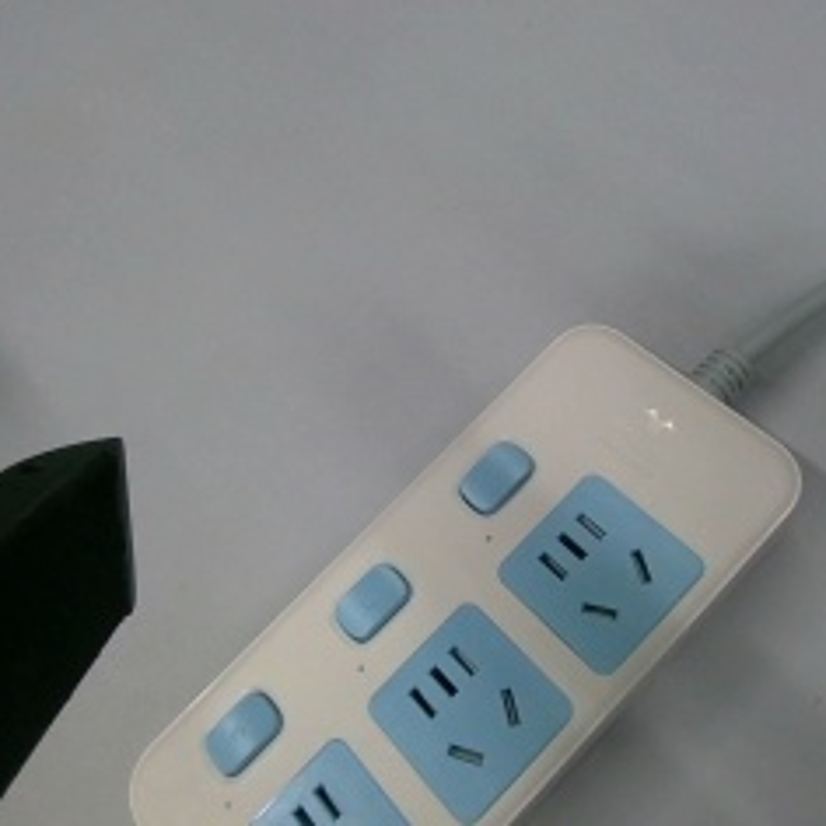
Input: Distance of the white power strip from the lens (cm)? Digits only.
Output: 17.2
